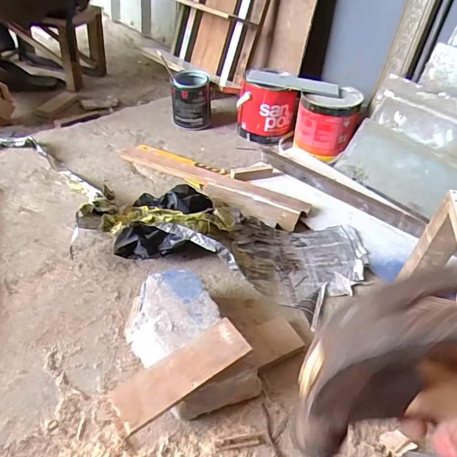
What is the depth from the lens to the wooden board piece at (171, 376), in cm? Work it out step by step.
Edges: (115, 422), (242, 335)
Physical size parallel to the image plane ≈ 19.0 cm
Apparent size = sqrt((242 - 115)^2 + (422 - 335)^2) = 154 px
Focal length ≈ 420 px
Distance from the camera = focal length * physical size / apparent size = 420 * 19.0 / 154 = 51.8 cm
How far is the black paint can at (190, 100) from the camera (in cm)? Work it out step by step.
Edges: (190, 69), (192, 129)
Physical size parallel to the image plane ≈ 16.3 cm
Apparent size = sqrt((192 - 190)^2 + (129 - 69)^2) = 60 px
Distance from the camera = focal length * physical size / apparent size = 420 * 16.3 / 60 = 114.1 cm
